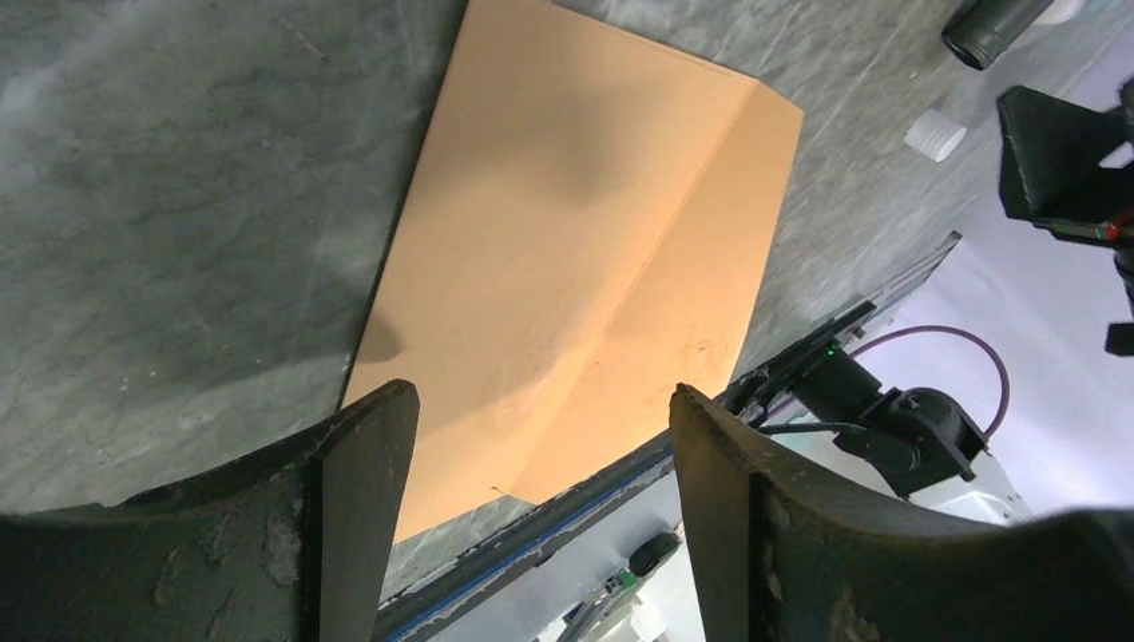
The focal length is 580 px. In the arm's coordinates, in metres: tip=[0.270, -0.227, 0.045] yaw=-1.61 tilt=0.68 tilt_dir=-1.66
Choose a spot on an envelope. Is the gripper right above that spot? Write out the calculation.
Envelope: at (564, 300)
Going straight down, the gripper lands at: (467, 308)
Error right in the image ≈ 0.036 m
Error up in the image ≈ -0.023 m
Image right, in the arm's axes = (cos(yaw), sin(yaw)) = (cos(-1.61), sin(-1.61)) = (-0.039, -0.999)
Image up, in the arm's axes = (-sin(yaw), cos(yaw)) = (0.999, -0.039)
Move = error right × image right + error up × image up = 0.036 × (-0.039, -0.999) + (-0.023) × (0.999, -0.039) = (-0.024, -0.035) m
Target = tip + move = (0.270, -0.227) + (-0.024, -0.035) = (0.246, -0.262) m
Length of the move = √((-0.024)² + (-0.035)²) = 0.042 m
Lined up (within 0.02 m)? 0.042 ≥ 0.02, so no
